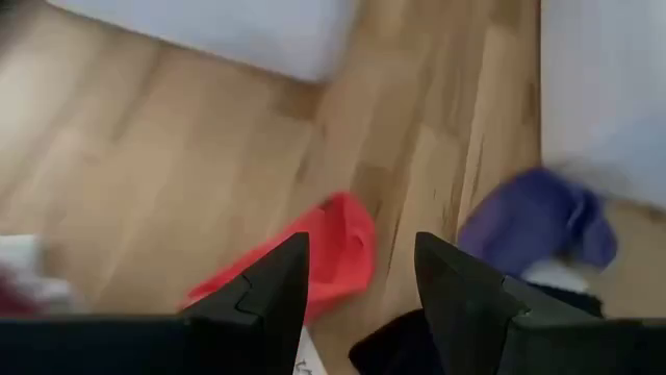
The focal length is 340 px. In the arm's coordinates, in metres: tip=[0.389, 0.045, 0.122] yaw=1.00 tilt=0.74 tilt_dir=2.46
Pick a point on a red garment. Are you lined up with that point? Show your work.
Red garment: pixel (324, 250)
Going straight down, the gripper lands at: (335, 287)
Gap right in the picture ≈ -0.007 m
Gap up in the picture ≈ 0.024 m
Picture right, in the arm's axes = (cos(yaw), sin(yaw)) = (cos(1.00), sin(1.00)) = (0.540, 0.841)
Picture up, in the arm's axes = (-sin(yaw), cos(yaw)) = (-0.841, 0.540)
Move = gap right × picture right + gap up × picture up = -0.007 × (0.540, 0.841) + 0.024 × (-0.841, 0.540) = (-0.024, 0.007) m
Goal = tip + move = (0.389, 0.045) + (-0.024, 0.007) = (0.365, 0.052) m
Distance to move = √((-0.024)² + 0.007²) = 0.025 m
Lined up (within 0.02 m)? 0.025 ≥ 0.02, so no
